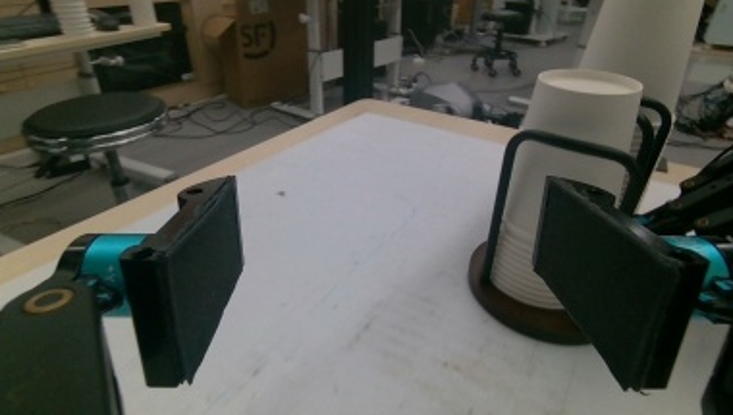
When point [510, 47] and the cups @ [568, 161] are compared by distance to the camera, the closer is the cups @ [568, 161].
As far as I can tell, point [249, 80] is 249.6 centimetres from the camera.
Ranking point [542, 139] and point [434, 230] by depth, the farther comes out as point [434, 230].
The camera is separated from point [105, 0] by 196.6 centimetres.
The distance between the lens and point [409, 385] is 24.3 centimetres.
